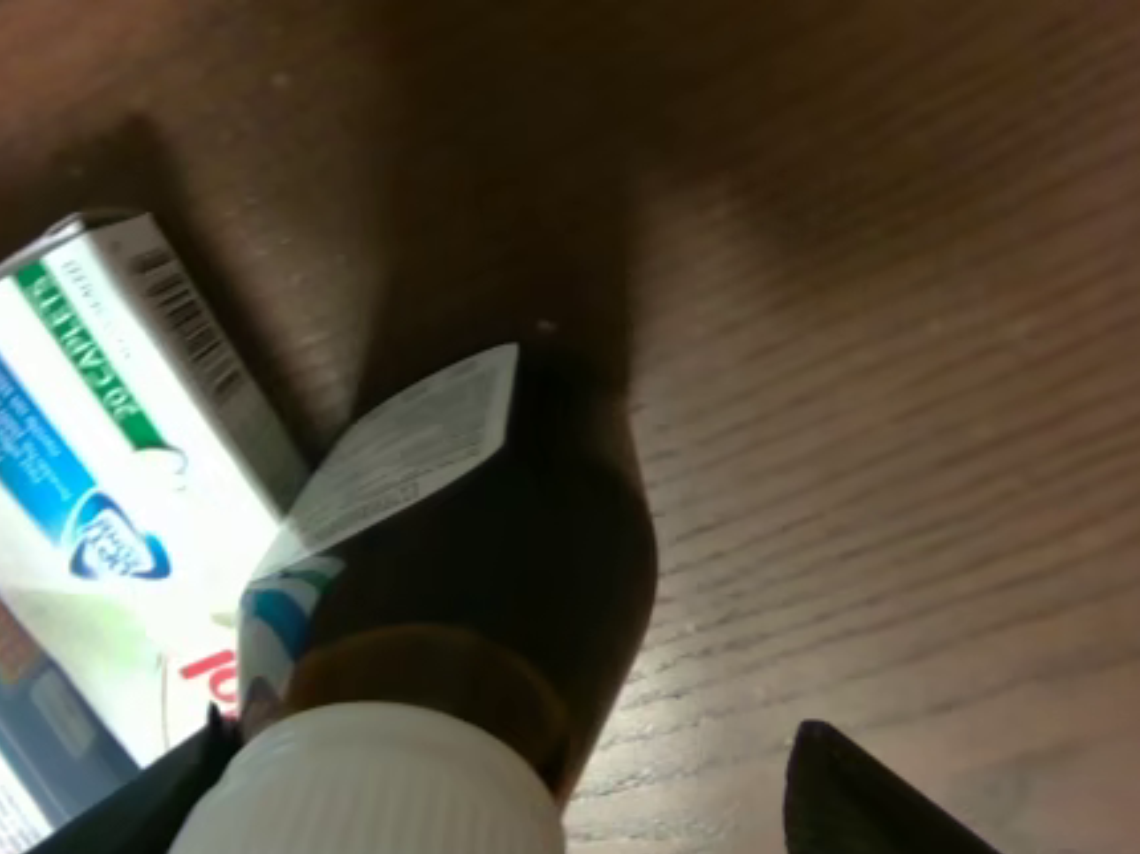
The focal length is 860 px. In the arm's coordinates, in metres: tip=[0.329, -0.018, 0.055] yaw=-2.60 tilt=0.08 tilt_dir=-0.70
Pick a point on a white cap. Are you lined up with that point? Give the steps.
White cap: pixel (372, 836)
Where the gripper would land: (530, 535)
Gap right in the picture ~ -0.008 m
Gap up in the picture ~ 0.024 m (as if seen from straight overhead; perspective puts the point's pixel below the landing spot)
Picture right, in the arm's axes = (cos(yaw), sin(yaw)) = (cos(-2.60), sin(-2.60)) = (-0.857, -0.516)
Picture up, in the arm's axes = (-sin(yaw), cos(yaw)) = (0.516, -0.857)
Move = gap right * picture right + gap up * picture up = -0.008 * (-0.857, -0.516) + 0.024 * (0.516, -0.857) = (0.019, -0.016) m
Goal = tip + move = (0.329, -0.018) + (0.019, -0.016) = (0.348, -0.034) m
Distance to move = sqrt(0.019**2 + (-0.016)**2) = 0.025 m
Lined up (within 0.02 m)? 0.025 >= 0.02, so no
